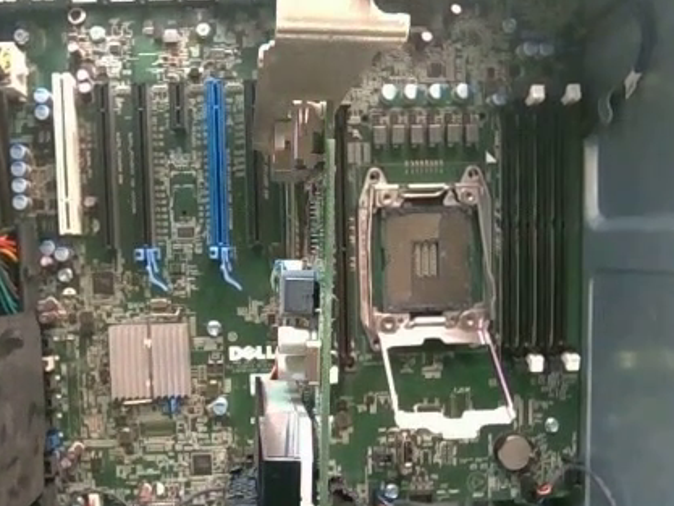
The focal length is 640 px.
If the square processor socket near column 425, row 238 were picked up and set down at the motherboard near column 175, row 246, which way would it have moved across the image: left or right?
Left.

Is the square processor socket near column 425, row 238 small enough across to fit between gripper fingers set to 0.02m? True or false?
False.

